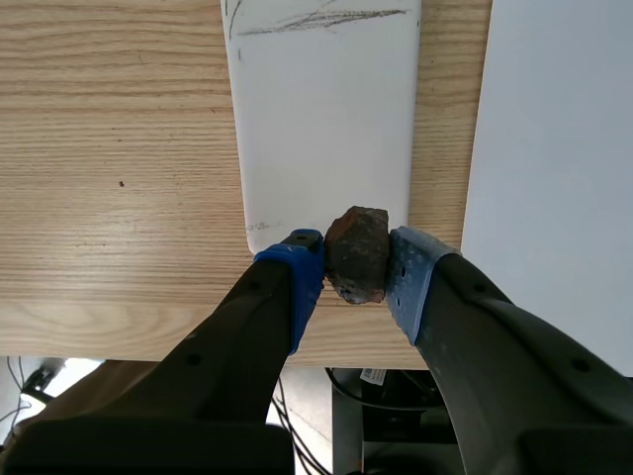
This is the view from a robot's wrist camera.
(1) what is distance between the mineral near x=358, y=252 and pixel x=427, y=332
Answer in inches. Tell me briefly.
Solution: Estimated: 1.2 in.
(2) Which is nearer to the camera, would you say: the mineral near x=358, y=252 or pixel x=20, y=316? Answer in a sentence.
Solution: The mineral near x=358, y=252 is closer.
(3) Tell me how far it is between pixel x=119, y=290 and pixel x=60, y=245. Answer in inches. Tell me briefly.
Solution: Roughly 1.2 in in a straight line.
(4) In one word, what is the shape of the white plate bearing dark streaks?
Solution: Rectangular
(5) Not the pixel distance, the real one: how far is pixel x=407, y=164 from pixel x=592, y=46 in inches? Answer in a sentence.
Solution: I get 2.7 in.
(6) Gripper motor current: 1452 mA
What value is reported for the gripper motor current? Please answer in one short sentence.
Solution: The gripper motor current is 1452 mA.
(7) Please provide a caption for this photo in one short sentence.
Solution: A gripper with blue-tipped jaws holds a brown rock beside a streaked white plate on a wooden table.
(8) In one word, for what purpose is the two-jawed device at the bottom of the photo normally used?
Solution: Gripping
